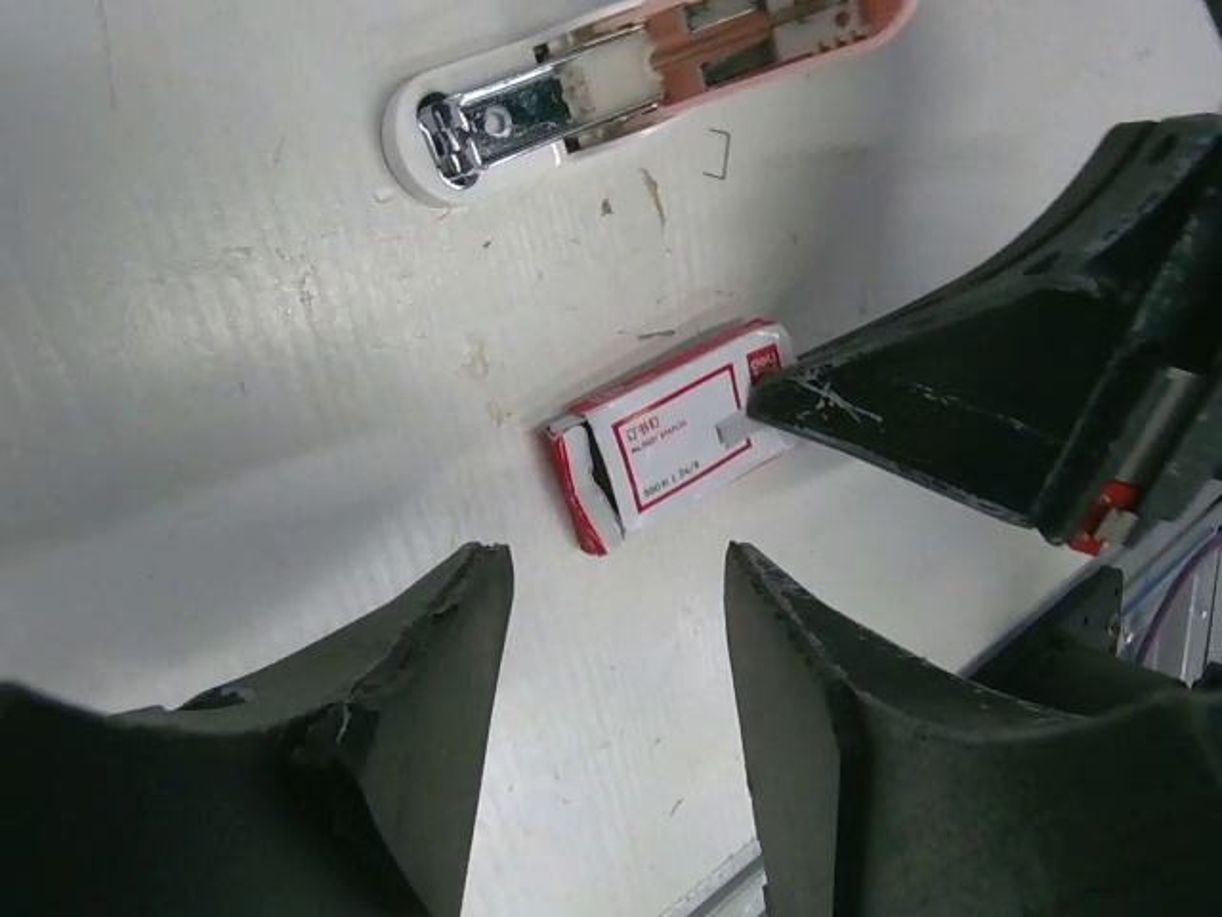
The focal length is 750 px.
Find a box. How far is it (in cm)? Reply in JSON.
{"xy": [659, 440], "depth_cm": 20.2}
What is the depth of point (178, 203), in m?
0.137
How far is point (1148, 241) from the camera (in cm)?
17.0
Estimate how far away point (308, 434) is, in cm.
15.9
